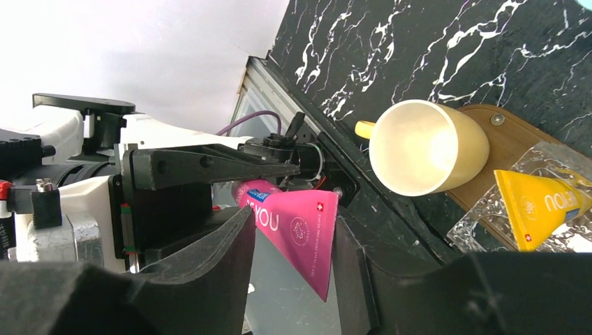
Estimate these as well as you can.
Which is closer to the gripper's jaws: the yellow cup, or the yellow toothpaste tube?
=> Nearer: the yellow toothpaste tube
